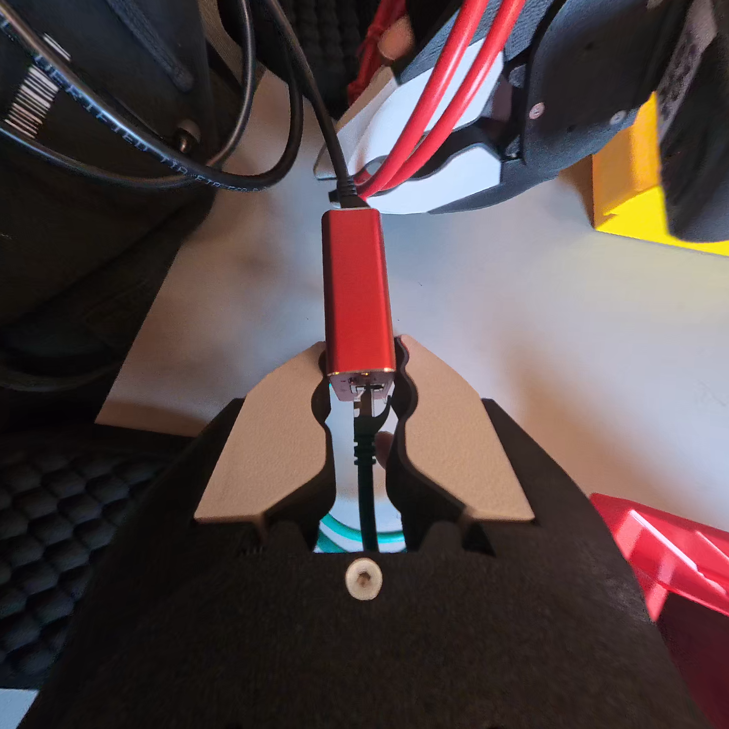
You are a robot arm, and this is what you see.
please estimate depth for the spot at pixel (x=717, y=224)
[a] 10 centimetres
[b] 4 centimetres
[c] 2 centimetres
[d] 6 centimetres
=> [a] 10 centimetres
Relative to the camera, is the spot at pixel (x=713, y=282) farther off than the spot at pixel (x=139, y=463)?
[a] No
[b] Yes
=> [b] Yes
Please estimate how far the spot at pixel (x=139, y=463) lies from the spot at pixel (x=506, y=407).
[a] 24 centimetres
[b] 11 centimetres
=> [a] 24 centimetres
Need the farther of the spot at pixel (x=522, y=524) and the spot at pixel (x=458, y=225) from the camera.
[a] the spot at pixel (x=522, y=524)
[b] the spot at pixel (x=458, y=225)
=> [b] the spot at pixel (x=458, y=225)
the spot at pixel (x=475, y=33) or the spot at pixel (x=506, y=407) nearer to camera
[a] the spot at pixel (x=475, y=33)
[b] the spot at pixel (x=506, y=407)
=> [a] the spot at pixel (x=475, y=33)
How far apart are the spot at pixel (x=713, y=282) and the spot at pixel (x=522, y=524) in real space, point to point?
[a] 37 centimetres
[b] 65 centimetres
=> [a] 37 centimetres
